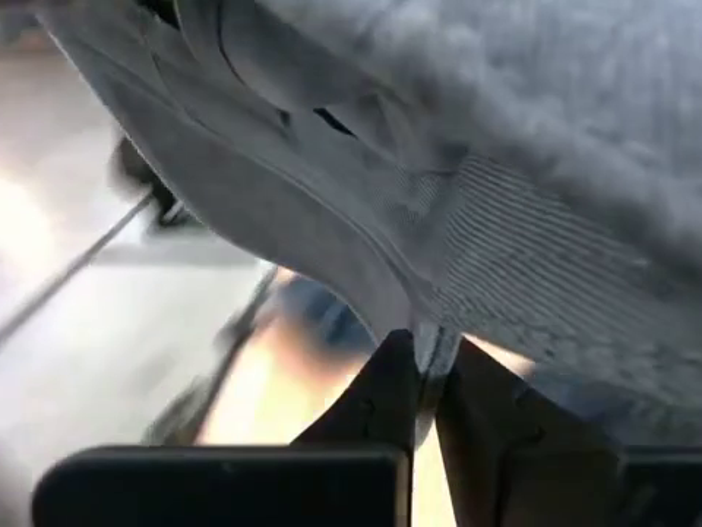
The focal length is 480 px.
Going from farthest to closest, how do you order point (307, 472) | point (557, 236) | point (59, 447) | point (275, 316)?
point (59, 447) → point (275, 316) → point (557, 236) → point (307, 472)

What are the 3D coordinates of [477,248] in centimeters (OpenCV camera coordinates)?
(2.3, -0.3, 8.4)

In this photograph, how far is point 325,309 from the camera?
63.2 centimetres

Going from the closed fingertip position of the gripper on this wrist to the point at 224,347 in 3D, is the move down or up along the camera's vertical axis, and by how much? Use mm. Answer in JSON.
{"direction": "down", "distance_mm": 94}

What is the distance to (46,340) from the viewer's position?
82.48 inches

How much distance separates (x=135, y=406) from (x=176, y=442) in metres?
1.404

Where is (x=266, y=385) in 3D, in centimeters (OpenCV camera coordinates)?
(-10.2, 14.9, 58.0)

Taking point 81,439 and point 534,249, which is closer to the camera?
point 534,249

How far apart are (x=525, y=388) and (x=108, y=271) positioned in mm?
2728

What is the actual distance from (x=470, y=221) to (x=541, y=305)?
1.9 cm

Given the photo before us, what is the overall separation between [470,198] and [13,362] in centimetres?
243.4

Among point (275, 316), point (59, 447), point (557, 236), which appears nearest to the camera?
point (557, 236)

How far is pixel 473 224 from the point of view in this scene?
3.29 inches

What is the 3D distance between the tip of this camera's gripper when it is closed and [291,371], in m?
0.504

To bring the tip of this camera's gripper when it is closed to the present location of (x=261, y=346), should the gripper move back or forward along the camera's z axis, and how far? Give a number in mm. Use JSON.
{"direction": "forward", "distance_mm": 527}

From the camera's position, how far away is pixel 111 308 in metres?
2.220

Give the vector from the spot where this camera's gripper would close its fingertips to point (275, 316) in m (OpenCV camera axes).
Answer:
(-0.123, 0.057, 0.572)

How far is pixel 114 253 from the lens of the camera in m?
2.613

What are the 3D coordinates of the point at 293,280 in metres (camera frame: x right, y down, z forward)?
(-0.085, 0.025, 0.710)

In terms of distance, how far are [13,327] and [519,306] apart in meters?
2.653

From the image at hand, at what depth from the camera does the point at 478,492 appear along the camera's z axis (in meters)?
0.068

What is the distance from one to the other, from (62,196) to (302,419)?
3.459 m

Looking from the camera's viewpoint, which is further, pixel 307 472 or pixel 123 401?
pixel 123 401

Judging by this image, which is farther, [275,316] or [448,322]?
[275,316]

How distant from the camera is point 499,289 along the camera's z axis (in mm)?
84

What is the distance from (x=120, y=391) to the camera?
70.17 inches

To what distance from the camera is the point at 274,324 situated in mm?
667
